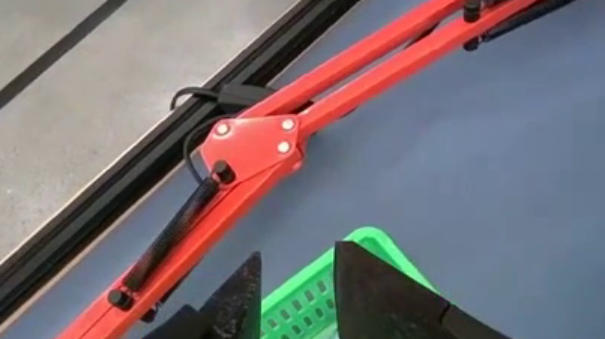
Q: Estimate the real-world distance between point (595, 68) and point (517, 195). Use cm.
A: 9.4 centimetres.
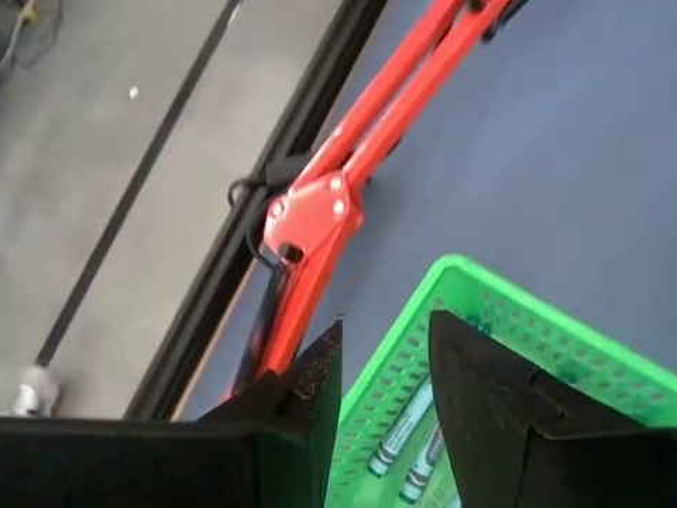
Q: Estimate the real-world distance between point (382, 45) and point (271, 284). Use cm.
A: 18.3 centimetres.
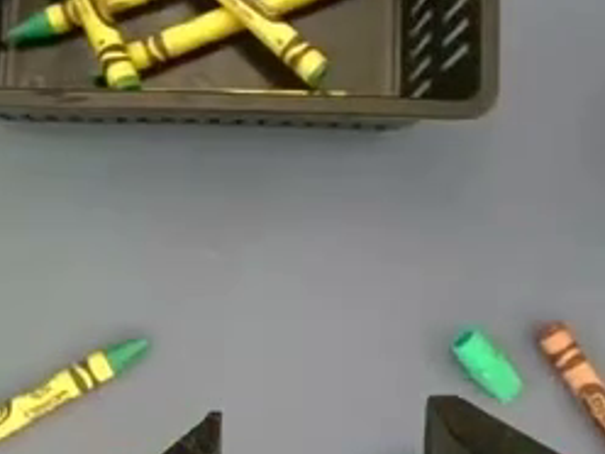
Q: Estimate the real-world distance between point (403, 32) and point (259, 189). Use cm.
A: 6.5 centimetres.
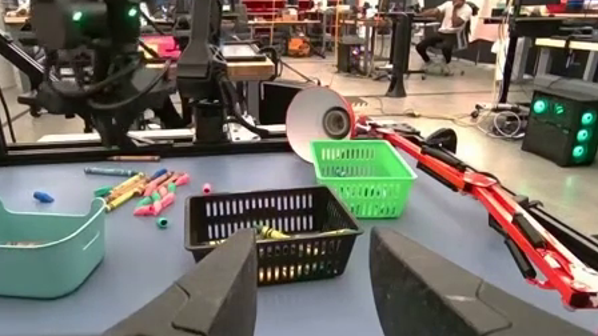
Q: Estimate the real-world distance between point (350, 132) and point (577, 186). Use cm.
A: 287.5 centimetres.
